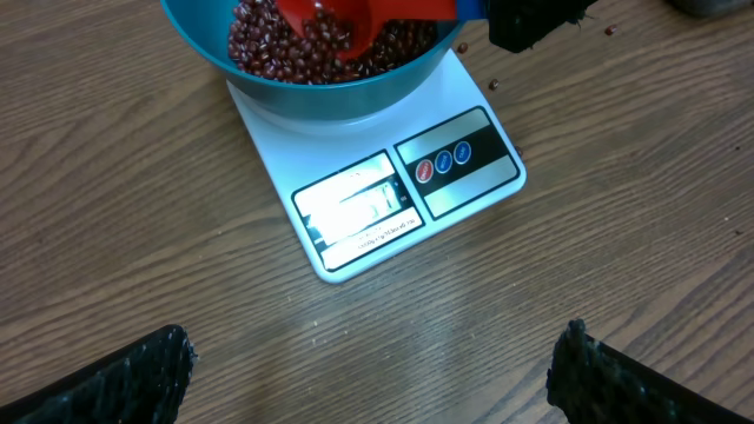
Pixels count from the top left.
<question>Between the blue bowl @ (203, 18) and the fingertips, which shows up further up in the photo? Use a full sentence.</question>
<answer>In the photo, the blue bowl @ (203, 18) appears further up.</answer>
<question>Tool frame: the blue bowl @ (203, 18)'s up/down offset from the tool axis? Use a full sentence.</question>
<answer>Relative to where the jaws point in the wrist view, the blue bowl is 7.7 cm up.</answer>
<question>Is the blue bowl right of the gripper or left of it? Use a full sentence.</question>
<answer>With the gripper as reference, the blue bowl sits to the left.</answer>
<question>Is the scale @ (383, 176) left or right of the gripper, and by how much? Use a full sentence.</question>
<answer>Taken left-right from the claw, the scale is located 0.4 cm to the right.</answer>
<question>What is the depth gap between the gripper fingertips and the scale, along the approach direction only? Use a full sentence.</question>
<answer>Along the gripper's pointing direction, the scale lies ahead of the fingertips by 15.9 cm.</answer>
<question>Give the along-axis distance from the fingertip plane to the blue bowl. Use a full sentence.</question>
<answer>Depth-wise, along the approach, the blue bowl lies in front of the fingers by 16.9 cm.</answer>
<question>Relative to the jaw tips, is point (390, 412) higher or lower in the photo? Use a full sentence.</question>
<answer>Point (390, 412) is lower in the photo.</answer>
